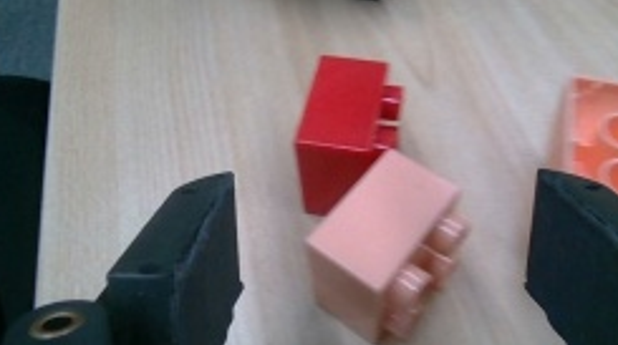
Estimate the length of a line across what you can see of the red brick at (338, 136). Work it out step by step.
True size ≈ 2.5 cm
Edges: (299, 132), (396, 142)
Size in pixels = √((396 − 299)² + (142 − 132)²) = 98 px
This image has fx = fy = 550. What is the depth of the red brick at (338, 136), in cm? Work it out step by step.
Depth = focal length × true size / size in pixels = 550 × 2.5 / 98 = 14.0 cm
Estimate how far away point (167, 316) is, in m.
0.067
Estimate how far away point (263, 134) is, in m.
0.174
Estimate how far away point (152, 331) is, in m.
0.067
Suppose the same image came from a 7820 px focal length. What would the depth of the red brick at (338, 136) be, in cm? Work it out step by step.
Depth = focal length × true size / size in pixels = 7820 × 2.5 / 98 = 199.5 cm
